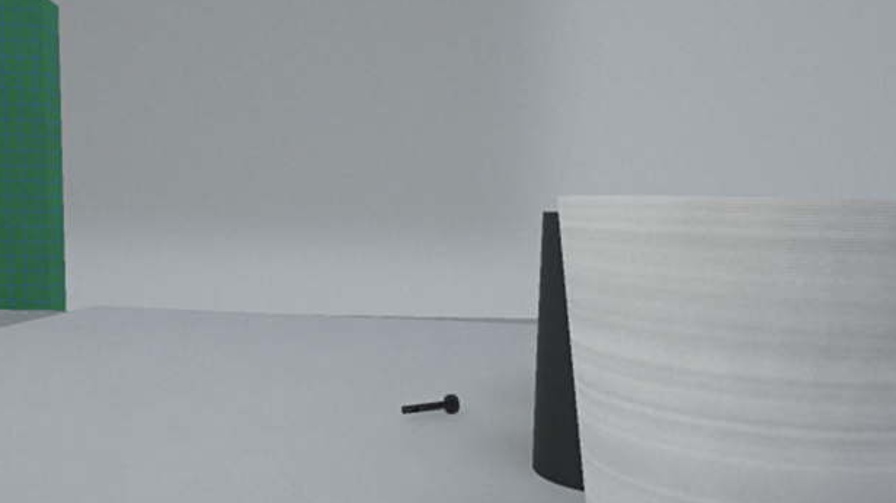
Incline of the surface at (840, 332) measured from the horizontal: 82°
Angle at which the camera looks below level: 3°
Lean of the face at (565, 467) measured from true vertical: 1°
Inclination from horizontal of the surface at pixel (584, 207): 82°
